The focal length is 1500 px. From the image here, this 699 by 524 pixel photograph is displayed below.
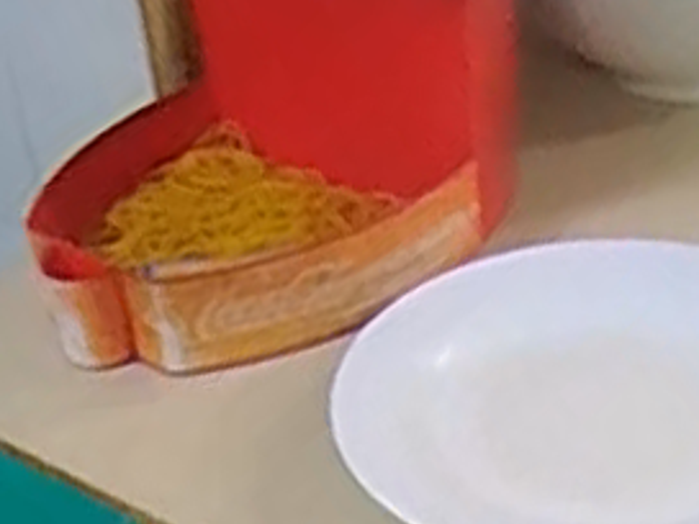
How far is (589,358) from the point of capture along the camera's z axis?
21.79 inches

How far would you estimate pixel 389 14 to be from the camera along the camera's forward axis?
66.1 cm

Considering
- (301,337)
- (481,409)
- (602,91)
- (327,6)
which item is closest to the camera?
(481,409)

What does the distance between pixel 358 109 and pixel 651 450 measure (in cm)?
25.4

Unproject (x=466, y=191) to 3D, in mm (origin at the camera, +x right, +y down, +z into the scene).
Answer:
(48, -29, 621)

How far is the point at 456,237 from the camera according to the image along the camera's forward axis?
624 mm

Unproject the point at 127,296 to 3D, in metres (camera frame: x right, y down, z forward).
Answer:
(-0.088, 0.014, 0.594)

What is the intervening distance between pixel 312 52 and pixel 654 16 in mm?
160

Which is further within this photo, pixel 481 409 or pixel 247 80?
pixel 247 80

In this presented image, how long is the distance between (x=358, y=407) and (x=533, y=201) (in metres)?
0.179

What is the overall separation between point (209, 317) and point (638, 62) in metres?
0.257

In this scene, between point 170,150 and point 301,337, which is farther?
point 170,150

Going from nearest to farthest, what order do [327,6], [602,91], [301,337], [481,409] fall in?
[481,409]
[301,337]
[327,6]
[602,91]

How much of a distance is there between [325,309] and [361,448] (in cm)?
8.9

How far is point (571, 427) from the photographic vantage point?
1.719ft

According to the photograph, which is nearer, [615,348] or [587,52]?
[615,348]

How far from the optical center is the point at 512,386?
548 millimetres

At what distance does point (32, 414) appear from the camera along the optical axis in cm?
58.6

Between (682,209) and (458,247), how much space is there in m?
0.121

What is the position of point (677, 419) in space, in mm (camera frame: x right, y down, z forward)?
(115, 56, 523)

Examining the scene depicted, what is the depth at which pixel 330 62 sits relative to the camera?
0.686 meters

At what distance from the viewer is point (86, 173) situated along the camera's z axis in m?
0.673

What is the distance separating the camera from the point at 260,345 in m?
0.593
